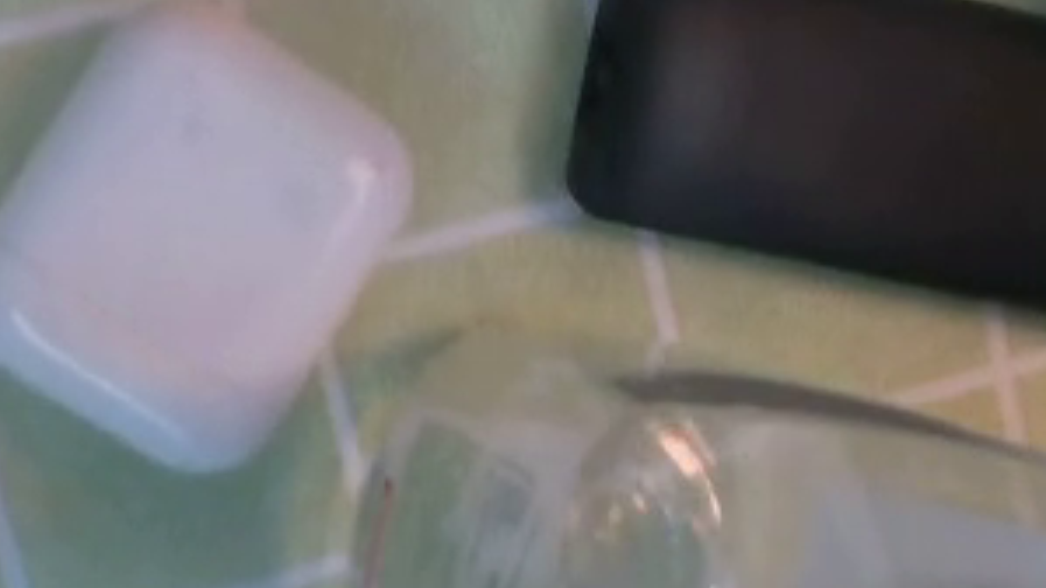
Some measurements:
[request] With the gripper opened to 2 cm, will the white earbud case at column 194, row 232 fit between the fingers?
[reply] nope
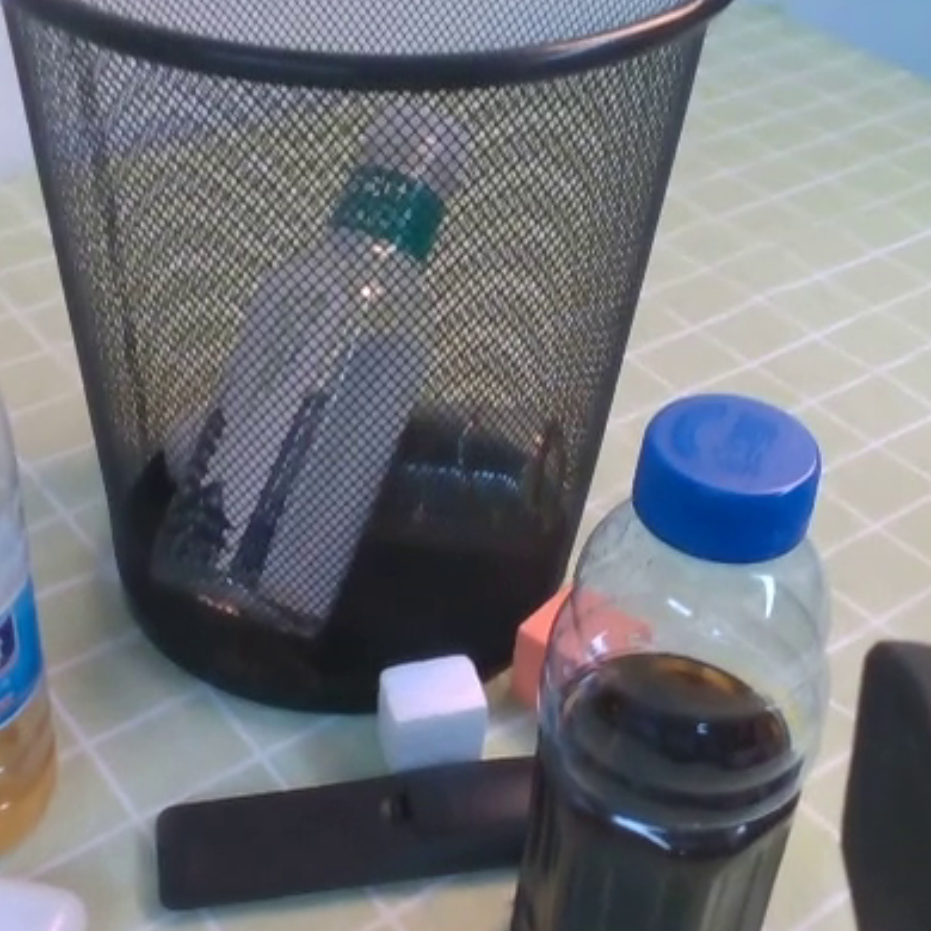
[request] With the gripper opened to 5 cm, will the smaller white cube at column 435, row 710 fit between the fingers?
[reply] yep
